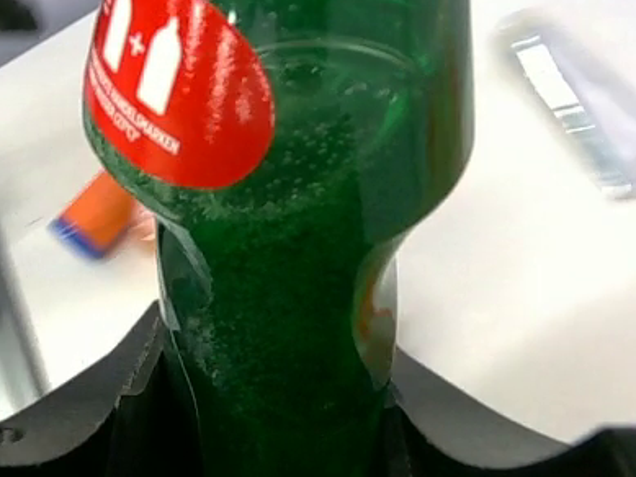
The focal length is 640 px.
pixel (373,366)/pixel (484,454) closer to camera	Pixel (484,454)
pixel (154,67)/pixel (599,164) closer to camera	Pixel (154,67)
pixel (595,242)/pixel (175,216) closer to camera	Pixel (175,216)
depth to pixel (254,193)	0.069 metres
